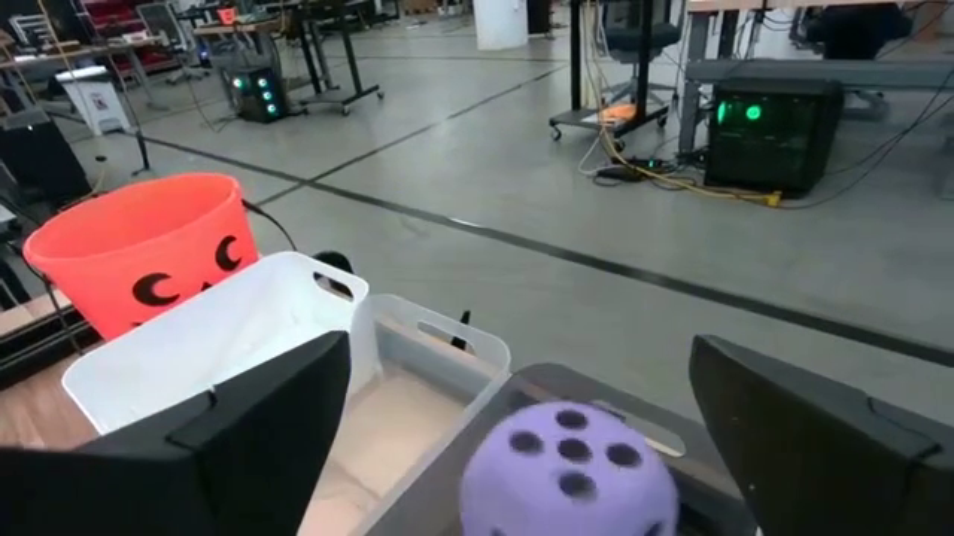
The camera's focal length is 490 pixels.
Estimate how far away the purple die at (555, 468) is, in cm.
23.8
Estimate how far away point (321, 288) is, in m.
0.448
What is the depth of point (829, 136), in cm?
232.2
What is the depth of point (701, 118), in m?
2.886
